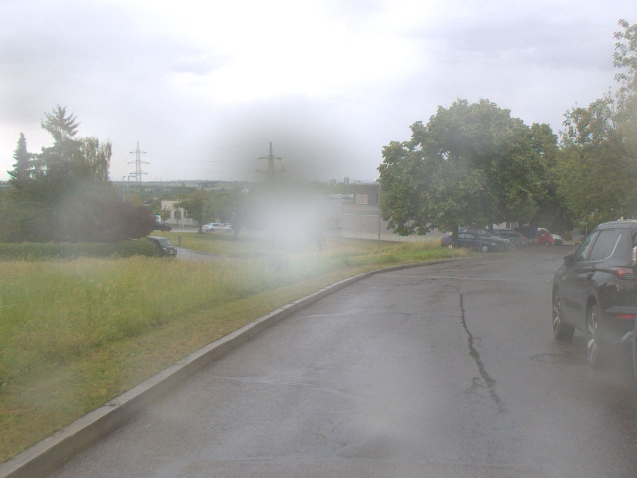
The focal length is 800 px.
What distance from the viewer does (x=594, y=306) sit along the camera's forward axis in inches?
383

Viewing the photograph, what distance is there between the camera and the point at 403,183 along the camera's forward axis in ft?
156

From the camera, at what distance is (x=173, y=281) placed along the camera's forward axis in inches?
649

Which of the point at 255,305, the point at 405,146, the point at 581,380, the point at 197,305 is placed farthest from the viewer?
the point at 405,146

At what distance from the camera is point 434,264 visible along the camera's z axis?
34.6 metres

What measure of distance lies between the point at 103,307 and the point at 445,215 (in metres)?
36.0

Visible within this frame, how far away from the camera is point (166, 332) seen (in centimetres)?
1102

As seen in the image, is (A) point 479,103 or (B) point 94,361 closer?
(B) point 94,361

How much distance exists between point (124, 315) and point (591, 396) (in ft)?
20.1

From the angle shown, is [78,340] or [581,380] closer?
[581,380]

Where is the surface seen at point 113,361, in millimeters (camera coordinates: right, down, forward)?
(-2191, 1252, 8834)

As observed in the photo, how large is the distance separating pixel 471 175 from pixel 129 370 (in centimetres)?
4049

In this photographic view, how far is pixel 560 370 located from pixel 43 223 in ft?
242

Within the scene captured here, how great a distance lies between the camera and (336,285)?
69.8 ft

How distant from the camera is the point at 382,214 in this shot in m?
48.7

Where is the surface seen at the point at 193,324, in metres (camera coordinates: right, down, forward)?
(-1.84, 1.20, 12.01)

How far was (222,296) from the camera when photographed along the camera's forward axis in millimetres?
15337

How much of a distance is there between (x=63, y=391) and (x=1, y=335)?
1753mm

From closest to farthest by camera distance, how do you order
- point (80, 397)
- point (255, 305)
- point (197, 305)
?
point (80, 397) < point (197, 305) < point (255, 305)

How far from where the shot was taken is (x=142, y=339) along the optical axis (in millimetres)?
10365

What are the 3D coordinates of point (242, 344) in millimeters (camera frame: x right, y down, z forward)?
(-1037, 1376, 11094)

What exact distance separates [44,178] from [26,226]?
4977mm

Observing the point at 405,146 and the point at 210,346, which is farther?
the point at 405,146
